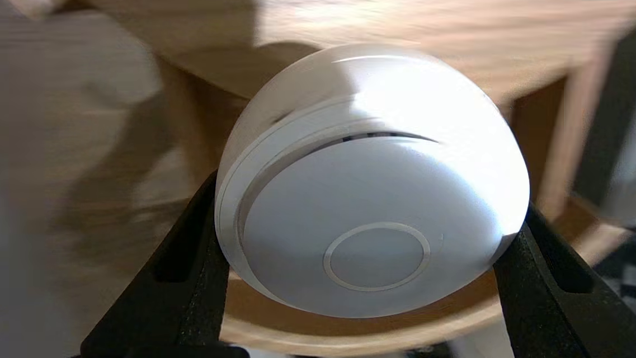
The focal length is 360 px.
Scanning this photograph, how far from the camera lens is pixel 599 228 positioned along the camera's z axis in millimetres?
263

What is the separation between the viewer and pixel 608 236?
0.855ft

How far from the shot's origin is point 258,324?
249 mm

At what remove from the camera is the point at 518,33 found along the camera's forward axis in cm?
18.7

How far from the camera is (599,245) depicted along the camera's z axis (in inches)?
10.35

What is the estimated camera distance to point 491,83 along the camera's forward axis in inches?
7.96

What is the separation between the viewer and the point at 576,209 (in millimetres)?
271

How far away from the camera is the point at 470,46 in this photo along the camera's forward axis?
0.625ft
